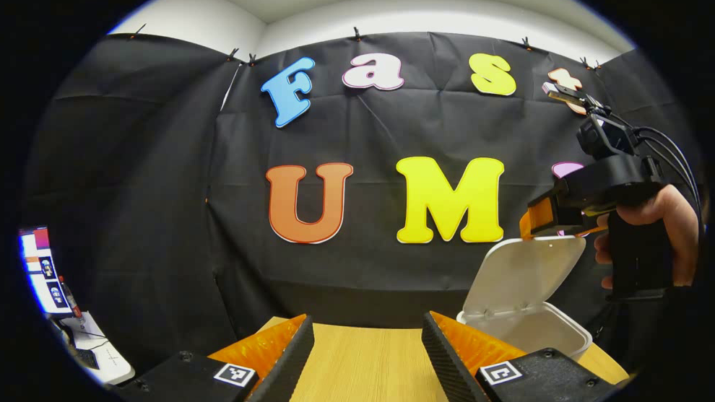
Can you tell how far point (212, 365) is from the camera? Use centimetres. 5.6 cm.
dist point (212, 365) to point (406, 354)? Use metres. 0.640 m.
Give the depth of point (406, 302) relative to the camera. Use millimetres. 640 mm.
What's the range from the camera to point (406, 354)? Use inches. 19.8 in.
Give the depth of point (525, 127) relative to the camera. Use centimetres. 58.8 cm.
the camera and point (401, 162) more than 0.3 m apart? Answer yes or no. Yes.
